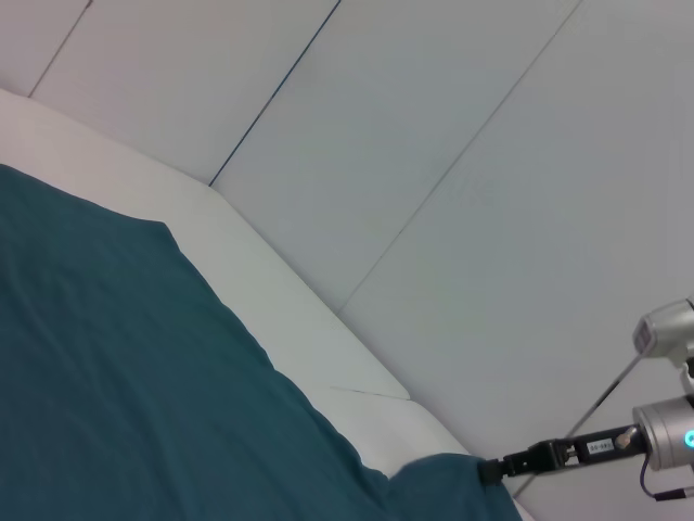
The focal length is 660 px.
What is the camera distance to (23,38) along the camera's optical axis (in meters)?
0.853

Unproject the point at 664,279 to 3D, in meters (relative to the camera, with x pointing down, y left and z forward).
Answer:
(0.018, -0.397, 0.816)

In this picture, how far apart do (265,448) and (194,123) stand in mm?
721

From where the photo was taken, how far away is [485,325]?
916 mm

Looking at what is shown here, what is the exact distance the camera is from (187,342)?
1.903ft

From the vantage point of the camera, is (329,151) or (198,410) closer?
(198,410)

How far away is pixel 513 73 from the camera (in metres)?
0.957

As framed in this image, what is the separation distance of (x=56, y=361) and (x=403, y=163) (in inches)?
27.27

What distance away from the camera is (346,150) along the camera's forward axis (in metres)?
1.080

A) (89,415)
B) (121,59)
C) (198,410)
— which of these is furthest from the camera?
(121,59)

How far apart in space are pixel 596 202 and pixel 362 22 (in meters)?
0.495

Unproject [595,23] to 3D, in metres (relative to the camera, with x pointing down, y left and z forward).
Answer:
(-0.329, -0.349, 0.909)

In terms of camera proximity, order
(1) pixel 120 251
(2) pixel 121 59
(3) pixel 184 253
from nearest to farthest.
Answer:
(1) pixel 120 251
(3) pixel 184 253
(2) pixel 121 59

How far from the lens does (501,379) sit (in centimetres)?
89.2

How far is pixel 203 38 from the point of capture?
101.3cm

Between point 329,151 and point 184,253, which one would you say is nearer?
point 184,253

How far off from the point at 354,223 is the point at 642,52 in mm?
464

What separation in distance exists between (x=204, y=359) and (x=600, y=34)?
698 mm

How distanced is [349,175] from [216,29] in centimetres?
30.1

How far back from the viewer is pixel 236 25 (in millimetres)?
1035

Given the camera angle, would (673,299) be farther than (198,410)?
Yes

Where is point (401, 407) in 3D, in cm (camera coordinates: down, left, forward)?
(18.4, -8.0, 85.1)

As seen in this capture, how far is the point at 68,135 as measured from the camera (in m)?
0.882
